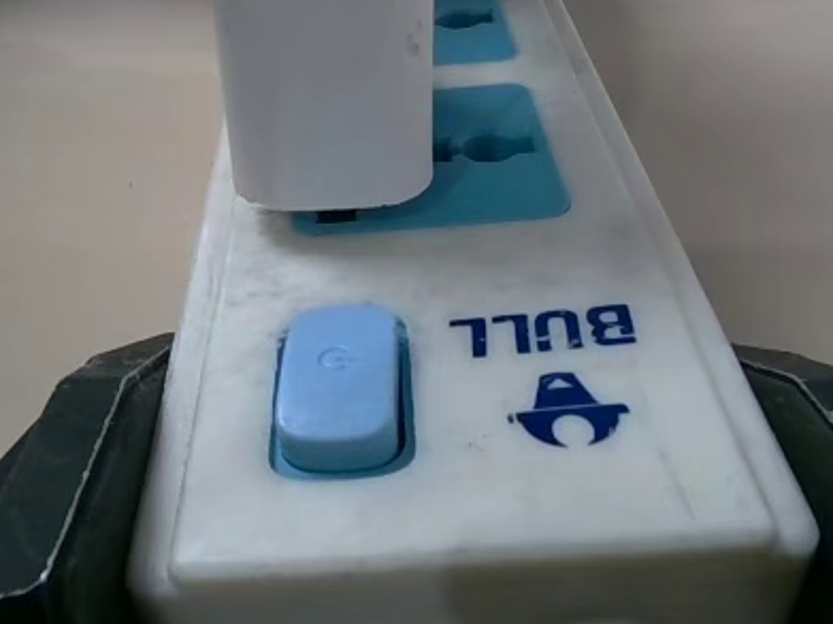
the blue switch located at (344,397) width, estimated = 11 millimeters.
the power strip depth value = 65 millimeters.
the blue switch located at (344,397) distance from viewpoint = 71 millimeters.
